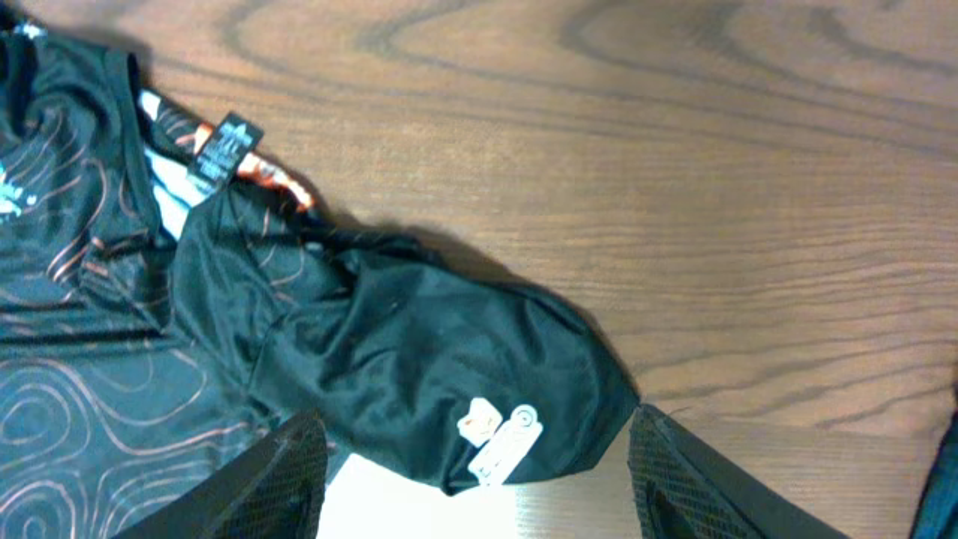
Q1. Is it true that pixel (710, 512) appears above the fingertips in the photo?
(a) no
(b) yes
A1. a

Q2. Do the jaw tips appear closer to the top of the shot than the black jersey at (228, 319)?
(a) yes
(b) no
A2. b

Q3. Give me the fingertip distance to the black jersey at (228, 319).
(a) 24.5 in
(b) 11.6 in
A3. b

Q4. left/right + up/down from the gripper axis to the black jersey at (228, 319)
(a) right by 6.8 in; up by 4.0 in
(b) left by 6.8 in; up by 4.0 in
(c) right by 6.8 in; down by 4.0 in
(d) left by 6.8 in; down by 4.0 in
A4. d

